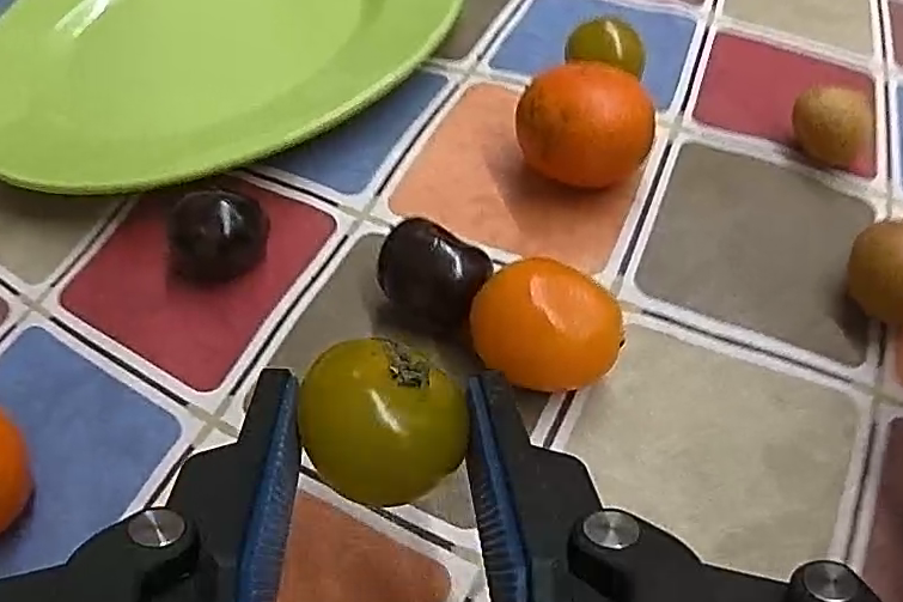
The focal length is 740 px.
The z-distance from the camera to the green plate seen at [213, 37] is 12 inches.
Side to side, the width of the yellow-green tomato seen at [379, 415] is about 1 inch.
